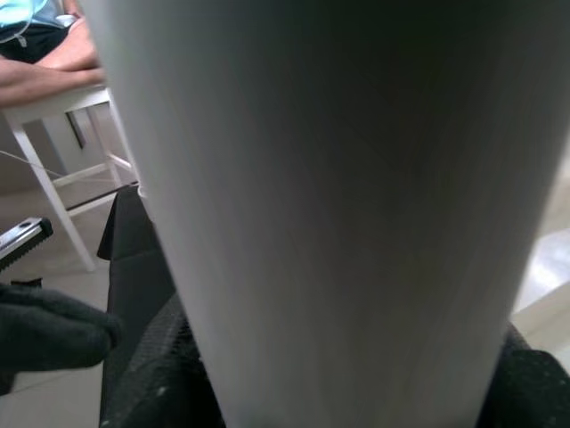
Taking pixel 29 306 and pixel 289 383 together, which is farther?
pixel 29 306

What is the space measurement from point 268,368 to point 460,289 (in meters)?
0.03

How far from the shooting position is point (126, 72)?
4.8 cm

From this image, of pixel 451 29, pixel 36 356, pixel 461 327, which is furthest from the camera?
pixel 36 356

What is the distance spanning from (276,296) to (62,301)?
0.17 meters

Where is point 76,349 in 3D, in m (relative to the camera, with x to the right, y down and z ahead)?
(-0.094, 0.062, 0.160)

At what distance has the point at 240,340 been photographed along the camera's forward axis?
6.0 cm

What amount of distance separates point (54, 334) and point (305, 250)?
15.9cm

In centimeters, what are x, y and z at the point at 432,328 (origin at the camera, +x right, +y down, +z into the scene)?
(2.3, 1.8, 5.5)

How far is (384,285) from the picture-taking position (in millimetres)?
50

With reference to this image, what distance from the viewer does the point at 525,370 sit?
6.3 centimetres

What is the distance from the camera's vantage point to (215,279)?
5.6 cm

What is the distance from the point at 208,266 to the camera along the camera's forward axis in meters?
0.06

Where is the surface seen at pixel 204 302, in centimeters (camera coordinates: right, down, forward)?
(-1.4, 1.5, 6.0)

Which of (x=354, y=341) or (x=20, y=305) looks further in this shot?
(x=20, y=305)

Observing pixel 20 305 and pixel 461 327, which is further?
pixel 20 305

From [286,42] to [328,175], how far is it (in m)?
0.01

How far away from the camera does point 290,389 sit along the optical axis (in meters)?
0.06

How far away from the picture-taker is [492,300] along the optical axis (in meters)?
0.06

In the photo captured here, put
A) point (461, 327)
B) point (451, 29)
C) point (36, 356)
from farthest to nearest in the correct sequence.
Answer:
point (36, 356), point (461, 327), point (451, 29)

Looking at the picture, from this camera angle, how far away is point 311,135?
0.04m

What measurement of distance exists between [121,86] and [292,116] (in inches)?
1.03
